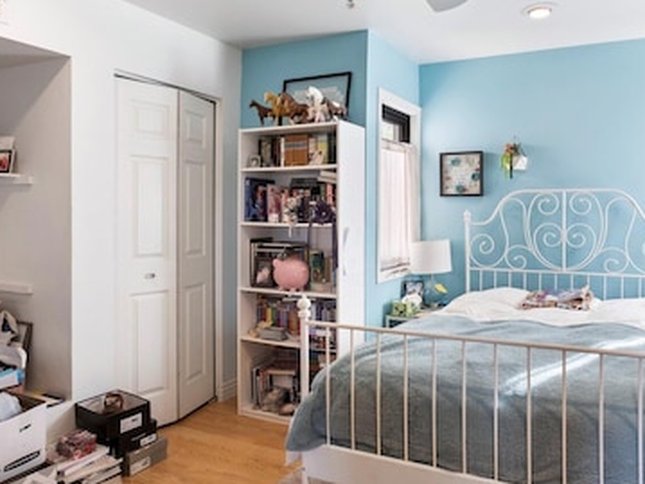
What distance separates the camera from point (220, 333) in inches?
151

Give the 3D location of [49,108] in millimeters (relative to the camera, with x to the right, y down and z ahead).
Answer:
(-1421, -721, 2961)

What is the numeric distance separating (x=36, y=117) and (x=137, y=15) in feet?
2.66

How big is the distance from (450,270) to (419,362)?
5.33ft

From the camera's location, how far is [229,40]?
3644 mm

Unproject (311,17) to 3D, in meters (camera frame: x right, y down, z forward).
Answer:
(-0.05, -1.38, 3.08)

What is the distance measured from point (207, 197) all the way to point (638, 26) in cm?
311

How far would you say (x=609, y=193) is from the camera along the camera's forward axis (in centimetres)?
324

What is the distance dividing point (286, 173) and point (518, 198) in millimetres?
1716

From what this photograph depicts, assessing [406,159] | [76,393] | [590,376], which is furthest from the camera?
[406,159]

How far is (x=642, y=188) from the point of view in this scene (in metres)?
3.13

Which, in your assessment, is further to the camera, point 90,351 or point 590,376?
point 90,351

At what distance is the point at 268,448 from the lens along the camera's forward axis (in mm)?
3044

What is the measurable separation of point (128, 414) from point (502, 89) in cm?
322

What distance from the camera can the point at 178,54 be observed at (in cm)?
339

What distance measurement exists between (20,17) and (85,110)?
0.50 meters

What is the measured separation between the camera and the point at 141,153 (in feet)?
10.7

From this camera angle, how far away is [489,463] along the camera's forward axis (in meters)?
1.68

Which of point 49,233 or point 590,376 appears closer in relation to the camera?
point 590,376

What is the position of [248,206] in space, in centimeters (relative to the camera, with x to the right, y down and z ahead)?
(-46, -25, 349)

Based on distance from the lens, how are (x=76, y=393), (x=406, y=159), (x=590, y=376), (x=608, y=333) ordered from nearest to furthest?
(x=590, y=376) → (x=608, y=333) → (x=76, y=393) → (x=406, y=159)

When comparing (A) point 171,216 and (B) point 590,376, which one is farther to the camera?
(A) point 171,216

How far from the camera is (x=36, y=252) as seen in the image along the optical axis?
120 inches
